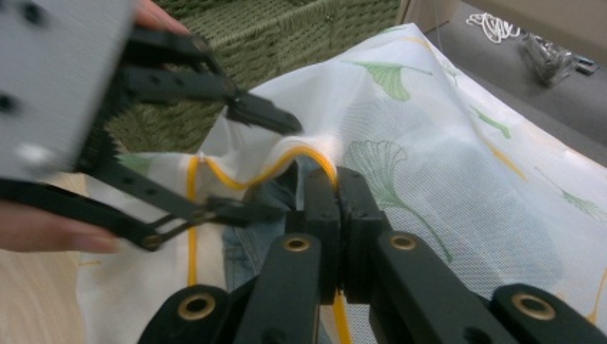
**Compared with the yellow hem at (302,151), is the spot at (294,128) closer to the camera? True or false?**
False

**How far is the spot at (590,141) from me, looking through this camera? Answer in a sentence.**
From the viewpoint of this photo, the spot at (590,141) is 142.5 cm away.

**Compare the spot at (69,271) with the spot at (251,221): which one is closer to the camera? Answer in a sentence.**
Comparing the spot at (69,271) and the spot at (251,221), the smaller distance from the camera belongs to the spot at (251,221).

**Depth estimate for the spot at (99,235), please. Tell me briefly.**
The spot at (99,235) sits 12.4 cm from the camera.

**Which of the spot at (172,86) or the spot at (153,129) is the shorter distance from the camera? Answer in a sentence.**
Of the spot at (172,86) and the spot at (153,129), the one in front from the camera's view is the spot at (172,86).

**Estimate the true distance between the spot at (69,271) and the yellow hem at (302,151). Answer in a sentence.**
The estimated distance from the yellow hem at (302,151) to the spot at (69,271) is 22.6 cm.

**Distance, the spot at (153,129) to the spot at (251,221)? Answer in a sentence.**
The distance from the spot at (153,129) to the spot at (251,221) is 13.6 cm.

